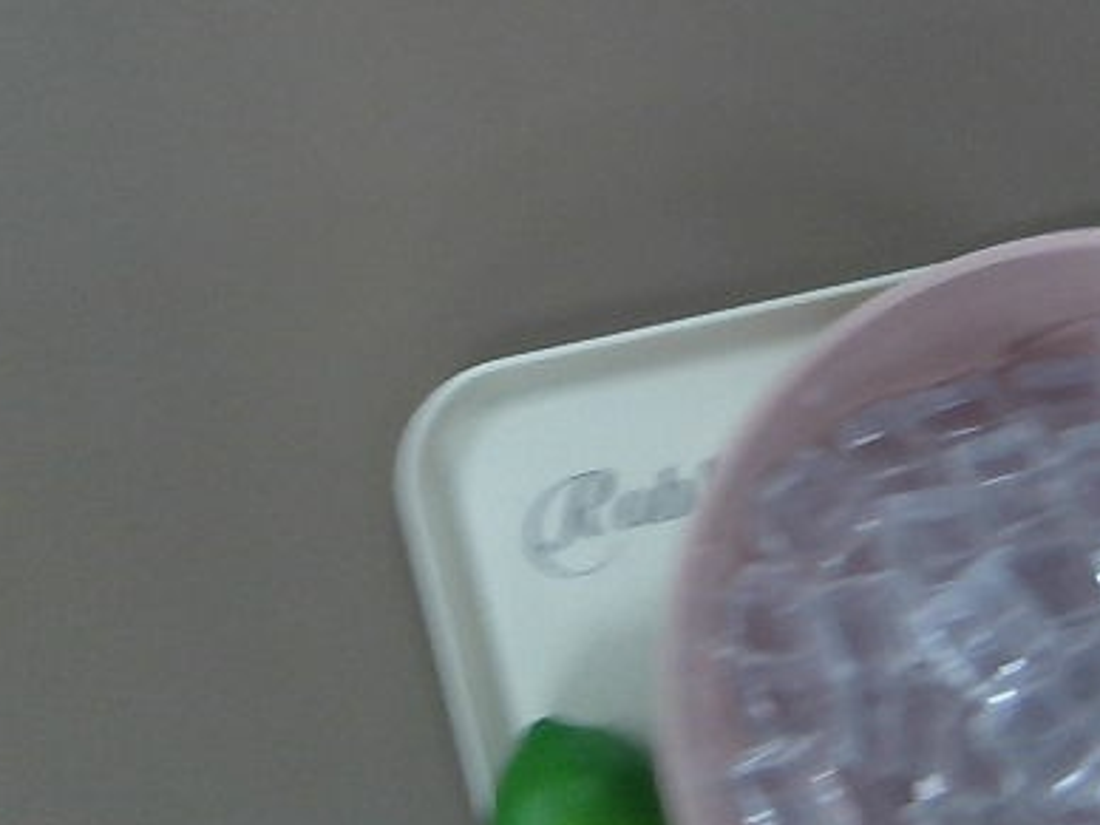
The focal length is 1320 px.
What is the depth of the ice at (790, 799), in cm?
28.9
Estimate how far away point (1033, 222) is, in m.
0.350
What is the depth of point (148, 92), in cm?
36.9
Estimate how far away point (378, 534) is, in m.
0.355
